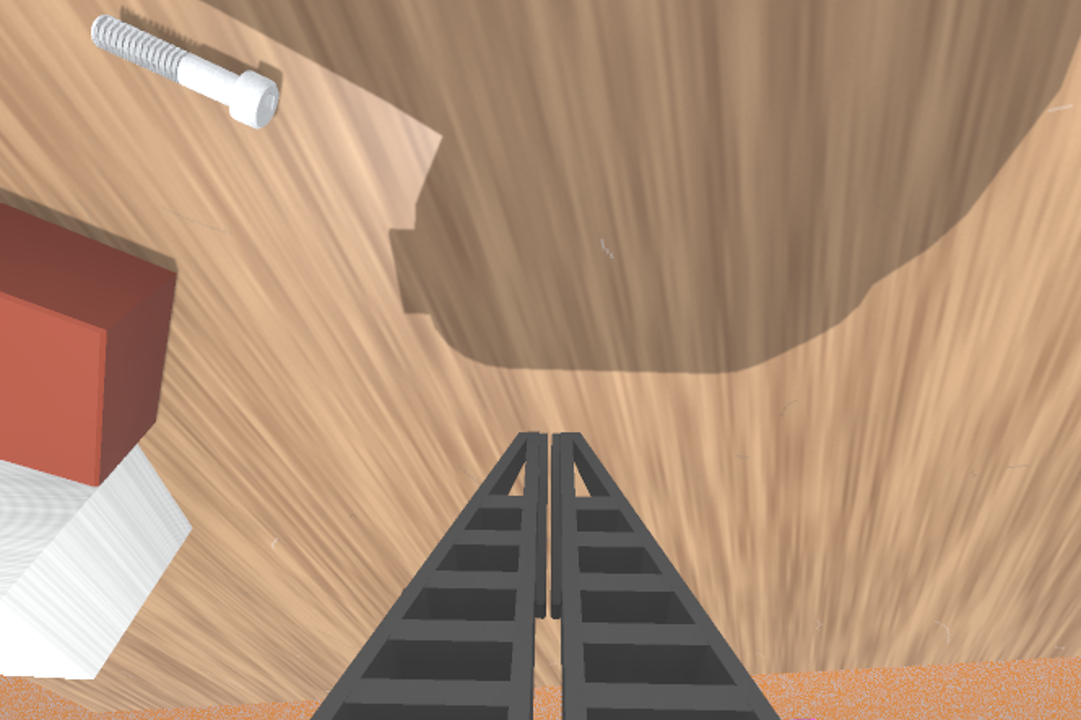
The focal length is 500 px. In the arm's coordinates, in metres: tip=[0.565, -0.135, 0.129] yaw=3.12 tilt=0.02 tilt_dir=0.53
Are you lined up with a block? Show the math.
Block: at (57, 345)
Spot straight below the gripper: (553, 336)
Gap right in the picture ≈ -0.101 m
Gap up in the picture ≈ 0.014 m
Picture right, in the arm's axes = (cos(yaw), sin(yaw)) = (cos(3.12), sin(3.12)) = (-1.000, 0.022)
Picture up, in the arm's axes = (-sin(yaw), cos(yaw)) = (-0.022, -1.000)
Move = gap right × picture right + gap up × picture up = -0.101 × (-1.000, 0.022) + 0.014 × (-0.022, -1.000) = (0.101, -0.016) m
Target = tip + move = (0.565, -0.135) + (0.101, -0.016) = (0.666, -0.151) m
Length of the move = √(0.101² + (-0.016)²) = 0.102 m
Lined up (within 0.02 m)? 0.102 ≥ 0.02, so no
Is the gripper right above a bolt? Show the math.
Bolt: at (191, 70)
Spot straight below the gripper: (553, 336)
Gap right in the picture ≈ -0.063 m
Gap up in the picture ≈ 0.063 m
Picture right, in the arm's axes = (cos(yaw), sin(yaw)) = (cos(3.12), sin(3.12)) = (-1.000, 0.022)
Picture up, in the arm's axes = (-sin(yaw), cos(yaw)) = (-0.022, -1.000)
Move = gap right × picture right + gap up × picture up = -0.063 × (-1.000, 0.022) + 0.063 × (-0.022, -1.000) = (0.062, -0.064) m
Target = tip + move = (0.565, -0.135) + (0.062, -0.064) = (0.627, -0.199) m
Length of the move = √(0.062² + (-0.064)²) = 0.089 m
Lined up (within 0.02 m)? 0.089 ≥ 0.02, so no
